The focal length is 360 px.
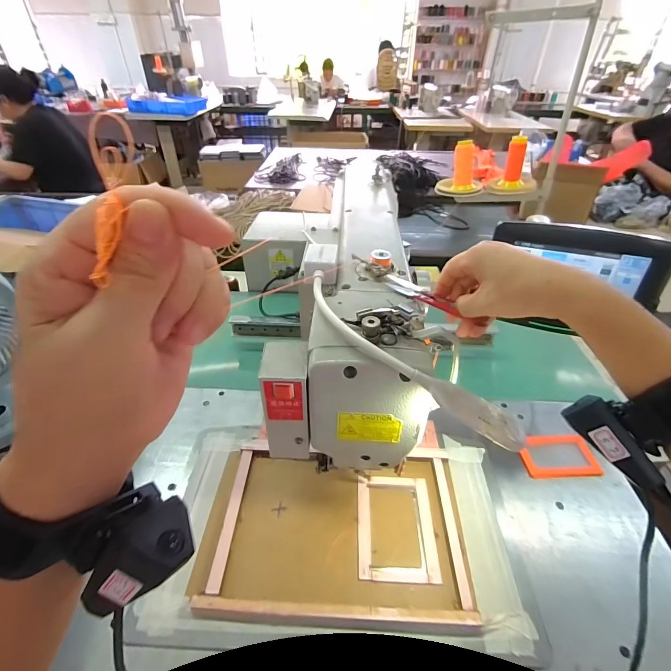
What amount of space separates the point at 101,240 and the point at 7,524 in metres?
0.12

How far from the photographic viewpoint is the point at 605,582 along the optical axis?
0.41 meters

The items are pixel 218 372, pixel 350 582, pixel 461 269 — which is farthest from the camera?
pixel 218 372

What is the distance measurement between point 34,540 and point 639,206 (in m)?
1.78

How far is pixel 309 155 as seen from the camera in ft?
6.35

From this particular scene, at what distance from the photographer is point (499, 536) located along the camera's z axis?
1.449 ft

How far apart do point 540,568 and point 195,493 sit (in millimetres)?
431

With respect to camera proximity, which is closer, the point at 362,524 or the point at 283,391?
the point at 283,391

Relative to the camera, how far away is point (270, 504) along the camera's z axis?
1.524ft

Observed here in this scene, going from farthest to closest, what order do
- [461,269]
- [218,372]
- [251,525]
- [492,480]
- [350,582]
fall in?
1. [218,372]
2. [492,480]
3. [251,525]
4. [350,582]
5. [461,269]

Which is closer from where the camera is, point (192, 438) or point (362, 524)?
point (362, 524)

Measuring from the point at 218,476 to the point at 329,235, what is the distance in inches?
15.09

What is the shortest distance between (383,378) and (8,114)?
2186 millimetres

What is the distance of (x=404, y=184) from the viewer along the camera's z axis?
1479 mm

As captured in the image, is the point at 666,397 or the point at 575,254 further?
the point at 575,254

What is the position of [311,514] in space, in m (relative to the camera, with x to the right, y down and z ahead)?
(-0.030, 0.228, 0.460)

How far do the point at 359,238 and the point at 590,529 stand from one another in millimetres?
476

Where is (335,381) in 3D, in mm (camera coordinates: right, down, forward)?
(0, 40, 315)

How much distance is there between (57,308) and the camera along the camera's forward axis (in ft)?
0.42

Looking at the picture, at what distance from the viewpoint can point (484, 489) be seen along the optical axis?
0.49 metres

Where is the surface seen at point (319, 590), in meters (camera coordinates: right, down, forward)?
(-0.018, 0.276, 0.391)

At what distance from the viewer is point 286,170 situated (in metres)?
1.66

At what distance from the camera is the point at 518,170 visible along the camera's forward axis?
0.89m
